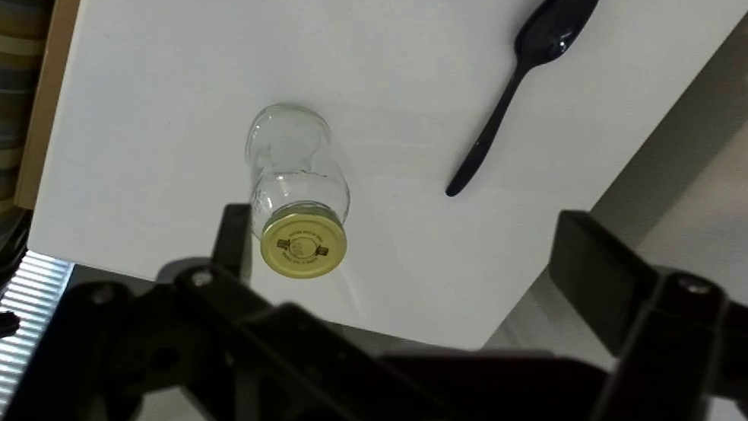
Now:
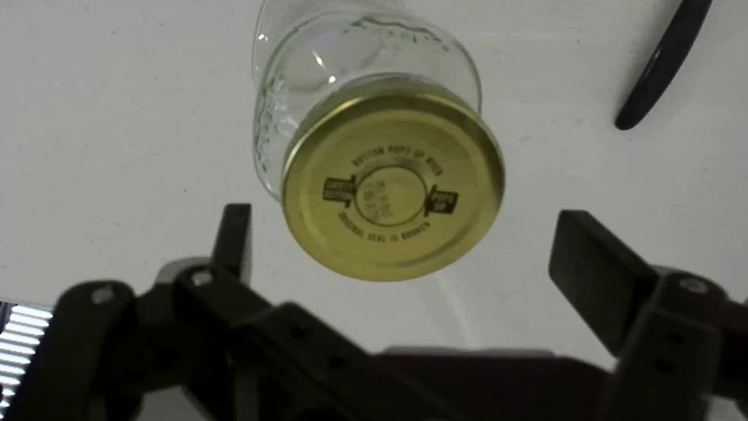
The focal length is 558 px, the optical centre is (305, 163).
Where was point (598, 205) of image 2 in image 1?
[436, 235]
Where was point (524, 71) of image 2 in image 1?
[395, 161]
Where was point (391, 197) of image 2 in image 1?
[302, 248]
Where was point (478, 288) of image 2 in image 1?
[364, 277]
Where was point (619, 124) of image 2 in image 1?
[447, 193]
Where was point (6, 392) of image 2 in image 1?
[22, 324]
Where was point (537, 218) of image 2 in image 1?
[400, 240]
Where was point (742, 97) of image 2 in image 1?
[516, 184]
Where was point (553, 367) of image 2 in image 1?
on the gripper
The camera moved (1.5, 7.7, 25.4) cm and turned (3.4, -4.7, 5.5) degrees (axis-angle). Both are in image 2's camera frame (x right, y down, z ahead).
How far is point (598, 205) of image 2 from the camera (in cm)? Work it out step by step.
In image 1: (436, 235)
Lens distortion: small
Without the rotation = (436, 235) rotated by (-3.4, 4.7, -5.5) degrees = (495, 255)
Parallax in x = 495 - 598 = -103 px
Pixels from centre = 495 - 305 = 190 px
Depth = (focal length * move right - pixels from centre * move ahead) / parallax = (558 * 1.5 - 190 * 25.4) / (-103) = (837 - 4826) / (-103) = -3989 / (-103) = 38.7 cm
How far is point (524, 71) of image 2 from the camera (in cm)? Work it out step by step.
In image 1: (395, 161)
Lens distortion: small
Without the rotation = (395, 161) rotated by (-3.4, 4.7, -5.5) degrees = (444, 183)
Parallax in y = 183 - 71 = 112 px
Pixels from centre = 183 - 163 = 20 px
Depth = (focal length * move down - pixels from centre * move ahead) / parallax = (558 * 7.7 - 20 * 25.4) / 112 = (4296.6 - 508) / 112 = 3788.6 / 112 = 33.8 cm
